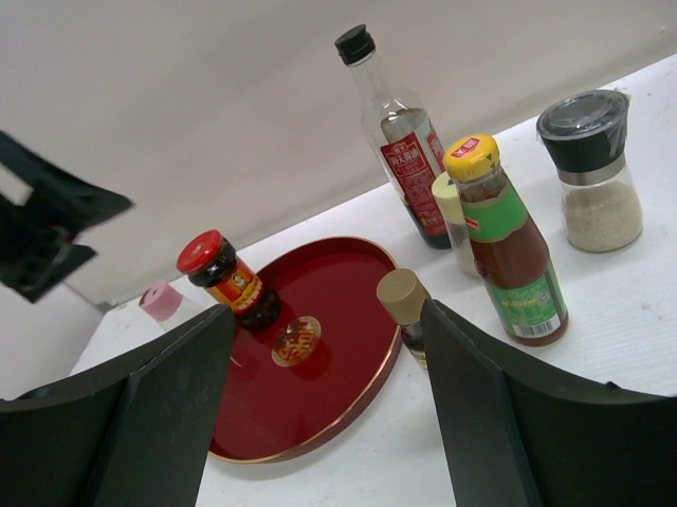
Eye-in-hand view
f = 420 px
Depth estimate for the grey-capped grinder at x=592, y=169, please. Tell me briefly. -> Somewhere near 32.2 cm.
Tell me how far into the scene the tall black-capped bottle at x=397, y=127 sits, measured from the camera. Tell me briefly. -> It's roughly 38.9 cm from the lens.
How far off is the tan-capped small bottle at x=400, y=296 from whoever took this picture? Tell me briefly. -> I'd estimate 25.3 cm.
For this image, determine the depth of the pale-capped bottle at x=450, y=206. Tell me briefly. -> Estimated at 37.6 cm.
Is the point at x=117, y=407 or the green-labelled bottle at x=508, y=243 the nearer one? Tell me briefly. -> The closer one is the point at x=117, y=407.
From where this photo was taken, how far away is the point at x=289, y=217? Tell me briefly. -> Depth: 75.1 cm.
